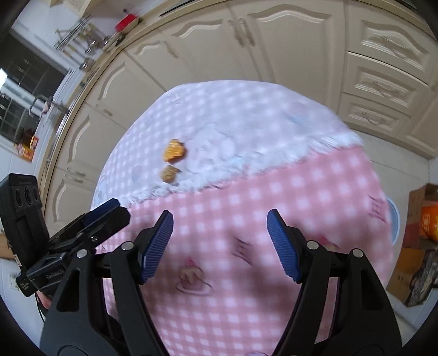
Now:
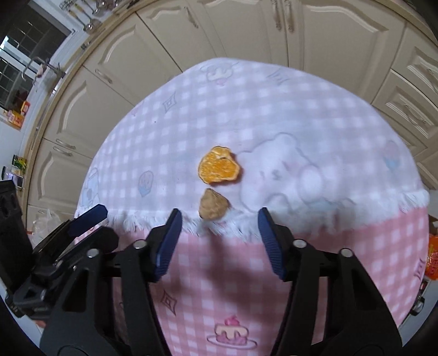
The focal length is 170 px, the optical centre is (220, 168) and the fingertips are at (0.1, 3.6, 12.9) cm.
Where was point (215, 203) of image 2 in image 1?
[169, 170]
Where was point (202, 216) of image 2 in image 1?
[164, 180]
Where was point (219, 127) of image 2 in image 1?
[176, 129]
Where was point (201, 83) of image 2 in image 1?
[167, 105]
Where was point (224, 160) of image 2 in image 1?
[175, 147]
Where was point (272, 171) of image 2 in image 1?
[202, 146]
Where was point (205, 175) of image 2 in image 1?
[166, 158]
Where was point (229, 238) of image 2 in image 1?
[180, 192]
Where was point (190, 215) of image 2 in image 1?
[159, 184]
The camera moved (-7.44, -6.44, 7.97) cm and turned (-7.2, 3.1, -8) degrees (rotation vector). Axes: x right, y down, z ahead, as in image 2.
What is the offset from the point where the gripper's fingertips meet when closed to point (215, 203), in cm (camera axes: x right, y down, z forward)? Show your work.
In image 1: (169, 170)
Lens distortion: small
Without the rotation = (169, 170) rotated by (7.2, -3.1, 8) degrees = (160, 140)
Disparity in y = 140 - 203 = -63 px
Pixels from centre = 140 - 168 = -28 px
Depth = (focal length * move down - pixels from centre * move ahead) / disparity = (170 * (-6.44) - (-28) * 7.97) / (-63) = (-1094.8 - (-223.16)) / (-63) = -871.64 / (-63) = 13.8 cm
Right of the camera = (x - centre x) * depth / focal length = (215 - 220) * 13.8 / 170 = -0.4 cm
Down from the camera = (y - centre y) * depth / focal length = (203 - 168) * 13.8 / 170 = 2.8 cm
Offset = (right, down, depth) - fingertips = (-0.4, 2.8, 13.8) - (0.1, 3.6, 12.9) = (-0.5, -0.8, 0.9) cm
Would closing now pinch that exact spot? maybe
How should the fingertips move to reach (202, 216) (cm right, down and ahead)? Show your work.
In image 1: (164, 180)
Lens distortion: small
Without the rotation = (164, 180) rotated by (7.2, -3.1, 8) degrees = (154, 150)
Disparity in y = 150 - 216 = -66 px
Pixels from centre = 150 - 168 = -18 px
Depth = (focal length * move down - pixels from centre * move ahead) / disparity = (170 * (-6.44) - (-18) * 7.97) / (-66) = (-1094.8 - (-143.46)) / (-66) = -951.34 / (-66) = 14.4 cm
Right of the camera ≈ -1.6 cm
Down from the camera ≈ 4.2 cm
Offset = (right, down, depth) - fingertips = (-1.6, 4.2, 14.4) - (0.1, 3.6, 12.9) = (-1.7, 0.6, 1.5) cm
Would closing now pinch that exact spot? maybe
